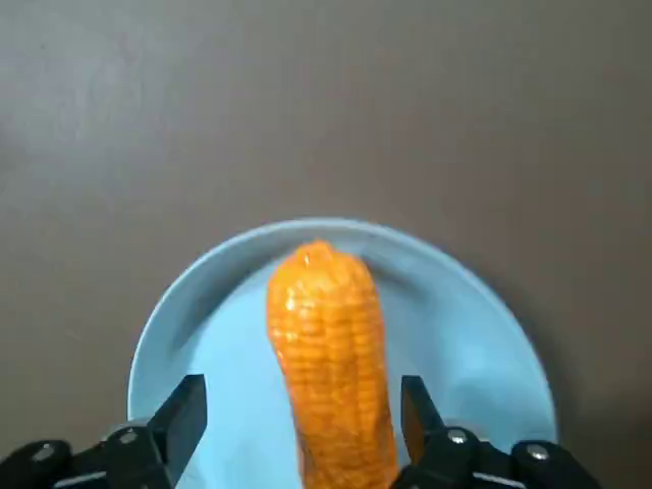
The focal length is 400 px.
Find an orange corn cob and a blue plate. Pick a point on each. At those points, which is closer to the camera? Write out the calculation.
Orange corn cob: pixel (324, 320), depth ≈ 13.3 cm
Blue plate: pixel (451, 333), depth ≈ 16.9 cm
Comparison: 13.3 < 16.9
Closer to the camera: orange corn cob
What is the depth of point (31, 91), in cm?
19.5
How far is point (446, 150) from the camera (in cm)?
16.6
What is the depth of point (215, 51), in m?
0.178
